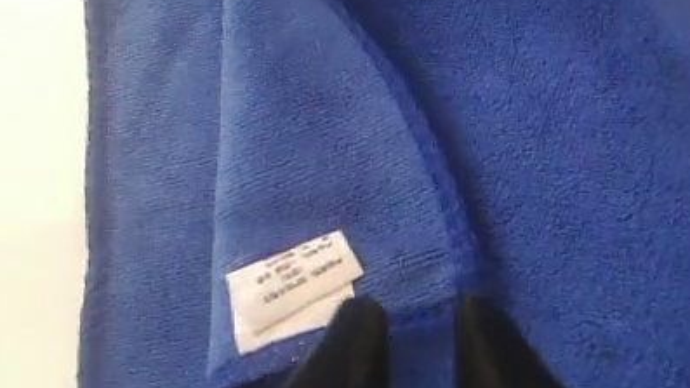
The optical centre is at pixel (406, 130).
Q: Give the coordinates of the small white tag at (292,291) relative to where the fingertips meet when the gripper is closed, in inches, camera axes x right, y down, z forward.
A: [-1.0, 0.1, 2.3]
